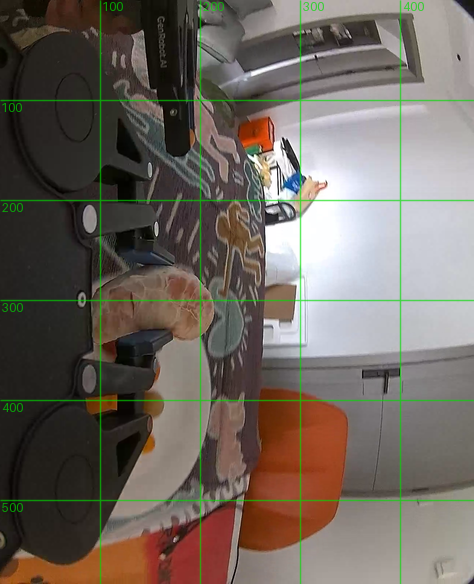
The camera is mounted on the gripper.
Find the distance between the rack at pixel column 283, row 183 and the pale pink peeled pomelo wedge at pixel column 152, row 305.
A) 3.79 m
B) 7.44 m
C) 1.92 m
C) 1.92 m
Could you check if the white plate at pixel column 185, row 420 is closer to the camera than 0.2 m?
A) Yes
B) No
B) No
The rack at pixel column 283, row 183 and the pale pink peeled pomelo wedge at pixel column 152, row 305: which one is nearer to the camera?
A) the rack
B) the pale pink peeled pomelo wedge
B) the pale pink peeled pomelo wedge
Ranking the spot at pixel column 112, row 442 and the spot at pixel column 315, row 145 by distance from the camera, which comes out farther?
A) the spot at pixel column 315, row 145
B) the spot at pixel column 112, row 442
A) the spot at pixel column 315, row 145
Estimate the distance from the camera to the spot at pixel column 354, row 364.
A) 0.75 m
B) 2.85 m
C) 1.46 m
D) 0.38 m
C) 1.46 m
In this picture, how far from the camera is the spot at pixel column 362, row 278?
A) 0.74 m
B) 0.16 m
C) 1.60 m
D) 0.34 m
C) 1.60 m
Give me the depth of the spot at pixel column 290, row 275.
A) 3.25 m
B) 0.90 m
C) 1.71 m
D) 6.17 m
C) 1.71 m
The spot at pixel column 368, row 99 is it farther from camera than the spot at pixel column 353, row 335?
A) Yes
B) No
A) Yes
